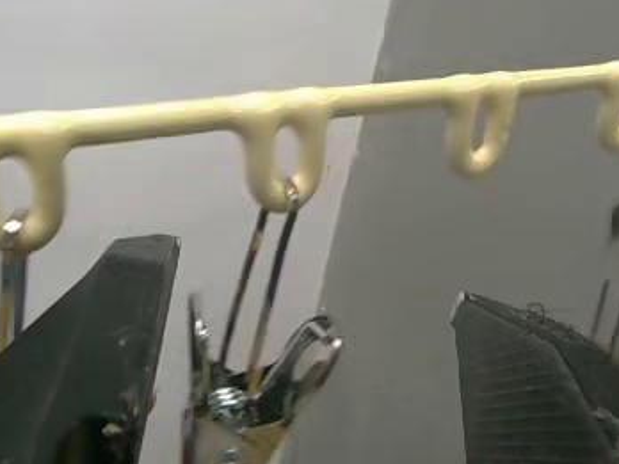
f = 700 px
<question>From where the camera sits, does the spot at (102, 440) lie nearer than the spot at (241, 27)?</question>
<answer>yep</answer>
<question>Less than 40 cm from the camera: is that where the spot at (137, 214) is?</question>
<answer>nope</answer>
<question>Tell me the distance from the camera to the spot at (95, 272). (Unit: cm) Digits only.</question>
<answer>8.6</answer>
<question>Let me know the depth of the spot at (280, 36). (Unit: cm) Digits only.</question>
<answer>87.2</answer>
